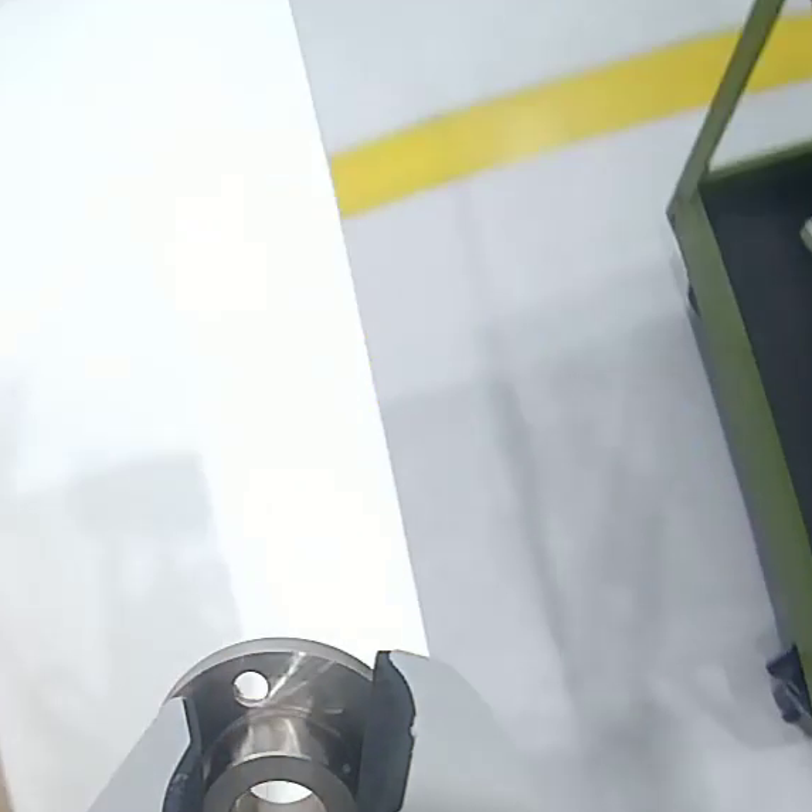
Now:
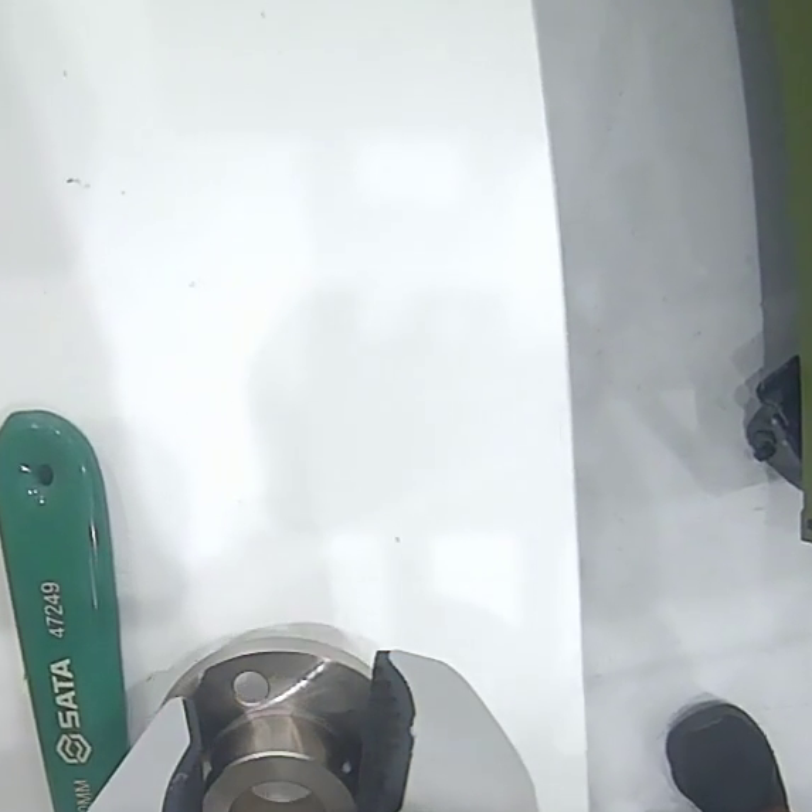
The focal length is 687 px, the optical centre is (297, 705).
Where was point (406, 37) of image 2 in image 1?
[370, 557]
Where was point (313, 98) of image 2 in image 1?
[338, 577]
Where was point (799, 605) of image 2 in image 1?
out of view
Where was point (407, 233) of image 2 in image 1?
[373, 619]
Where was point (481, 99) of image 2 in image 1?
[398, 575]
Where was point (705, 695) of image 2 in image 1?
out of view
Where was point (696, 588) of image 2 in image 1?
out of view
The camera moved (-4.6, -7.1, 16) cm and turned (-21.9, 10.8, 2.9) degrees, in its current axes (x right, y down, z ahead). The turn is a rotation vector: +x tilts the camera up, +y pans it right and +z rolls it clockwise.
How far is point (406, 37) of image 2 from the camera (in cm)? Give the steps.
In image 1: (370, 557)
Lens distortion: too large to triangulate
Depth by eye: about 10.4 cm
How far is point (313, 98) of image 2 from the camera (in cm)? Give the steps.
In image 1: (338, 577)
Lens distortion: too large to triangulate
Depth by eye: about 10.8 cm
